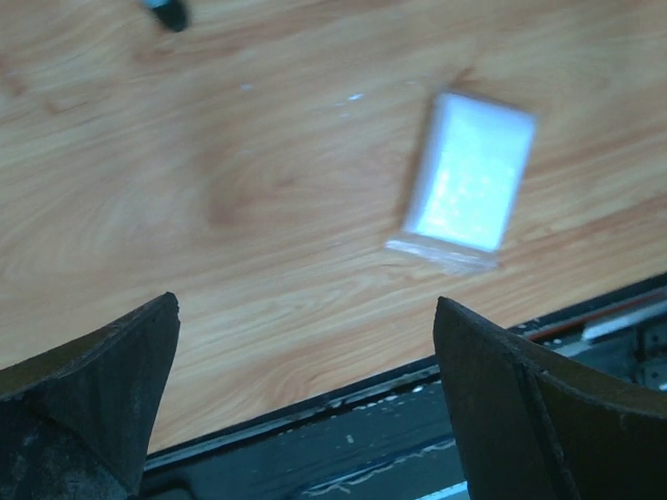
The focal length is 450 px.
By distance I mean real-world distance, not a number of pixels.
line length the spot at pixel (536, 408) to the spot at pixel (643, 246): 14.7in.
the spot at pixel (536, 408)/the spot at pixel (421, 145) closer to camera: The spot at pixel (536, 408).
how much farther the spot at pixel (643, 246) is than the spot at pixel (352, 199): 2.7in.
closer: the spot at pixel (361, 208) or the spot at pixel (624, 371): The spot at pixel (361, 208).
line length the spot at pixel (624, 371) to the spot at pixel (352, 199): 12.3in.
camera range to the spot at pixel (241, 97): 11.0in.
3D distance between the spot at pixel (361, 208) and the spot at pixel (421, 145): 2.4in.
